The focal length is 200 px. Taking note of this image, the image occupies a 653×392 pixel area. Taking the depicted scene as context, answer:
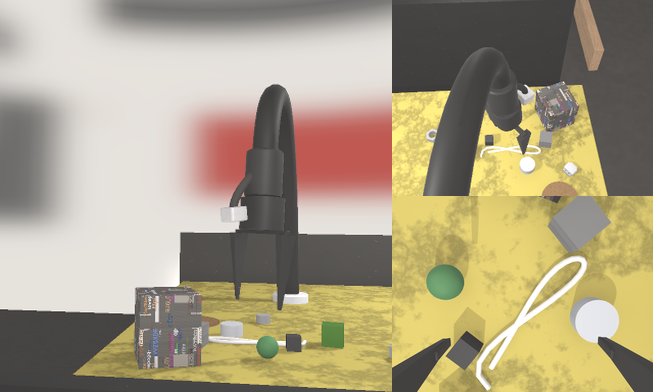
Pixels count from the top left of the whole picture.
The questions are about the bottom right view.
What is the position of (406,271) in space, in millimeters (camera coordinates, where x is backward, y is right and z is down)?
(-194, -113, -21)

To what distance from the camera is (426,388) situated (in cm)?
20.8

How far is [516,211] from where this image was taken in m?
0.188

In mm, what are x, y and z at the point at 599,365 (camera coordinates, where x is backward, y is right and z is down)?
(-207, 80, 74)

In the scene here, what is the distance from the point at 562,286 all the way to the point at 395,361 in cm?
18.7

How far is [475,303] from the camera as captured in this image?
0.198 meters

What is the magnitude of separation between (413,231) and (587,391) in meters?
0.237

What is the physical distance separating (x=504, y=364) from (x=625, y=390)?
13.0cm

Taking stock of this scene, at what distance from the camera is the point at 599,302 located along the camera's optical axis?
0.178m

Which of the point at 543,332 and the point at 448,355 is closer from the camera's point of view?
the point at 448,355

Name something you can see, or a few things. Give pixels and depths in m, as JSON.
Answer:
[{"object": "block", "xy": [465, 350], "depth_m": 0.181}, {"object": "ball", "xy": [445, 282], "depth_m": 0.164}, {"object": "cylinder", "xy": [594, 319], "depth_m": 0.180}]

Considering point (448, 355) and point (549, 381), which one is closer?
point (448, 355)

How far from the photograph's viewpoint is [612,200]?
0.188 meters

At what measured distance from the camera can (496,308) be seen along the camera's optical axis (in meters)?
0.199

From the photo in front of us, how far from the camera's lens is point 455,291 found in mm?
172

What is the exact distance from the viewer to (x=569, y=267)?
19.5cm

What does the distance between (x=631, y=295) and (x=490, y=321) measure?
14.3cm
